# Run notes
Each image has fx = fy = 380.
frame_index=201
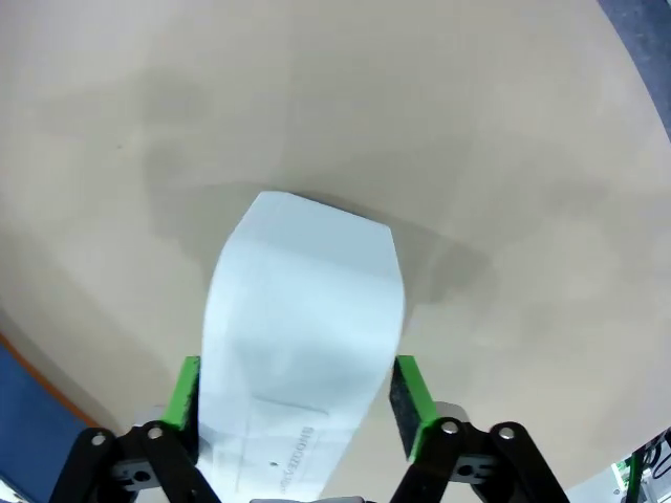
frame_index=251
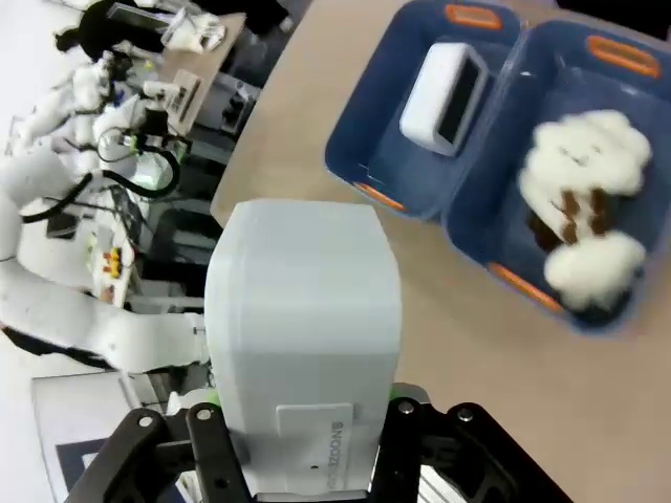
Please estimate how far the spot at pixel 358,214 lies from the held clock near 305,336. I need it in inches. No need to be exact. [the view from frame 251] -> Around 2 in.
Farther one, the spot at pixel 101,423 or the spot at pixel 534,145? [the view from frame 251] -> The spot at pixel 101,423.
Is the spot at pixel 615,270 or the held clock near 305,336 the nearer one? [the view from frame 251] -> The held clock near 305,336.
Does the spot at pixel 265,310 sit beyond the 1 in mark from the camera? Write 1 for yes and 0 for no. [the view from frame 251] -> 1
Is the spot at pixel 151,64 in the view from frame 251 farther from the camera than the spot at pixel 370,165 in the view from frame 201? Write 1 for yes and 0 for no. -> 1
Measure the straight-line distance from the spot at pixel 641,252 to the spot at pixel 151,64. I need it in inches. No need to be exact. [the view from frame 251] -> Around 111 in.
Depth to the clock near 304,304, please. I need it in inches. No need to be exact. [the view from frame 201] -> Around 3 in.
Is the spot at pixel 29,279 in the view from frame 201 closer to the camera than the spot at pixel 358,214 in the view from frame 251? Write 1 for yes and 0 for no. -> 0
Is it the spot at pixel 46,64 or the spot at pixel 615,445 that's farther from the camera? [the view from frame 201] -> The spot at pixel 615,445.
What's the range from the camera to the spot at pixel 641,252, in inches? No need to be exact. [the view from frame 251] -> Around 10 in.
